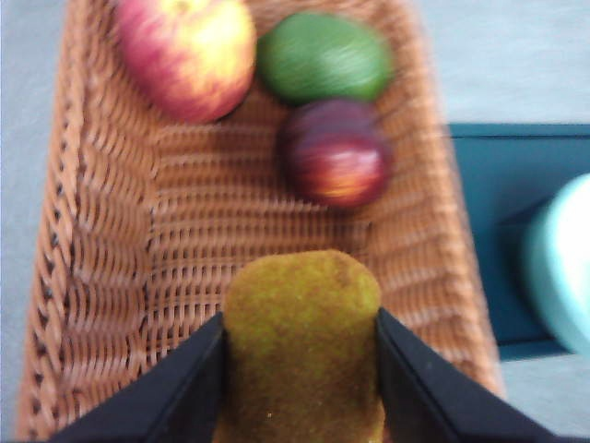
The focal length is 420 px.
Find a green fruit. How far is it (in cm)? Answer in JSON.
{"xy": [323, 57], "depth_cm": 23.4}
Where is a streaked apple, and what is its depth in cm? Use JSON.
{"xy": [186, 54], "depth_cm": 20.5}
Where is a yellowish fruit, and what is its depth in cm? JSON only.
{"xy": [303, 346], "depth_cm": 9.9}
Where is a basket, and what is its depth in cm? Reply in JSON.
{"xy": [102, 278], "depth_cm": 19.6}
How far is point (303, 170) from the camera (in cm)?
21.9
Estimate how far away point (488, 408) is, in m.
0.07
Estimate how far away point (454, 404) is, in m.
0.07
